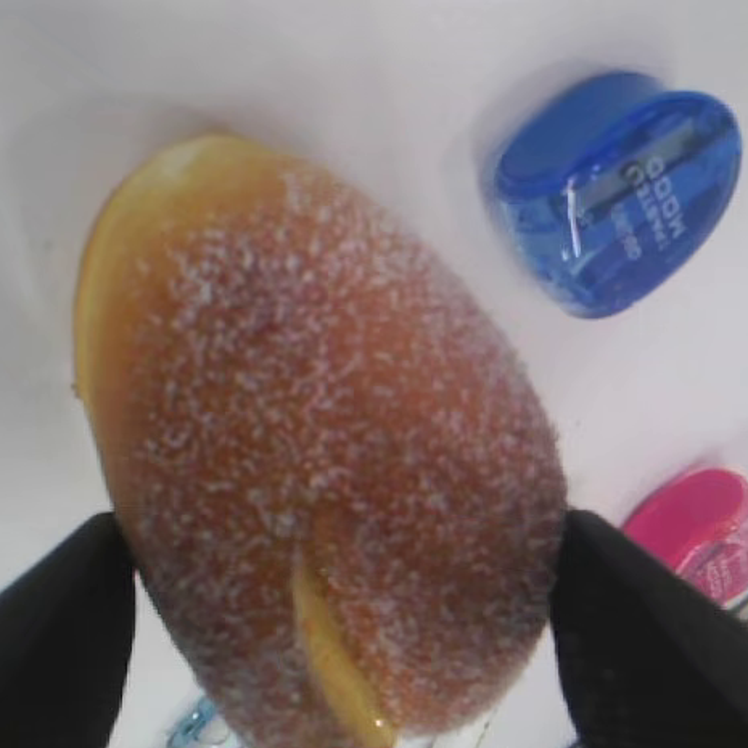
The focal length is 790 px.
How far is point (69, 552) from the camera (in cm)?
10.2
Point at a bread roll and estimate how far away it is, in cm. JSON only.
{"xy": [320, 483], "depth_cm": 9.5}
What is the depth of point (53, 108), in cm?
11.7
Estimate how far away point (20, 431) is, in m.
0.141
